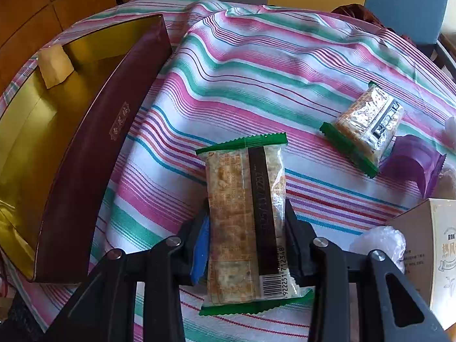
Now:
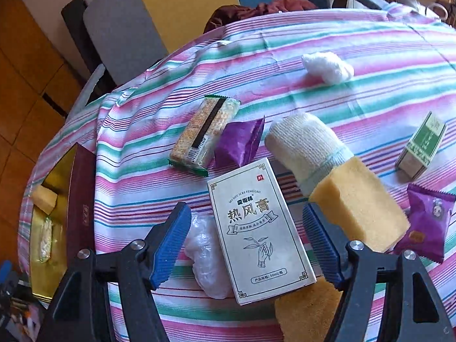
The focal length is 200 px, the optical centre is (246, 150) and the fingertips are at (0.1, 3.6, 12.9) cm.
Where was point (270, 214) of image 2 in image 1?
out of view
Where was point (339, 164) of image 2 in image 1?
out of view
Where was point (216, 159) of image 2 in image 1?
[384, 164]
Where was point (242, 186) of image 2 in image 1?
[451, 221]
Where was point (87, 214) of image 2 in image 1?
[123, 120]
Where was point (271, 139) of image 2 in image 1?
[448, 181]
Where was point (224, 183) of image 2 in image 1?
[441, 211]
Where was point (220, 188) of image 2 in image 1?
[438, 214]
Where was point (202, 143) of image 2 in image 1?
[381, 135]
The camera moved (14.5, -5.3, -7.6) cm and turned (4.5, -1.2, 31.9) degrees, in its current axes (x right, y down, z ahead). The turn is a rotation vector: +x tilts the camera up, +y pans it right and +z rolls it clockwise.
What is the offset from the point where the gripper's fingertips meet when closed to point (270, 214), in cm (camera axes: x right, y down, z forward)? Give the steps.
In image 1: out of view, so can't triangulate
Depth ≈ 12.6 cm
Right of the camera ≈ 1.6 cm
Down from the camera ≈ 4.2 cm
From the fingertips = (right, down, depth) − fingertips = (1.6, 4.2, 12.6) − (0.1, 3.6, 12.9) = (1.5, 0.6, -0.3) cm
If I closed now, would that point be between the fingertips? yes
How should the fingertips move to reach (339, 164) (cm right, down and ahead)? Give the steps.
In image 1: out of view, so can't triangulate
Depth ≈ 14.6 cm
Right of the camera ≈ 7.4 cm
Down from the camera ≈ 1.1 cm
From the fingertips = (right, down, depth) − fingertips = (7.4, 1.1, 14.6) − (0.1, 3.6, 12.9) = (7.3, -2.5, 1.7) cm
If I closed now, would that point be between the fingertips? no
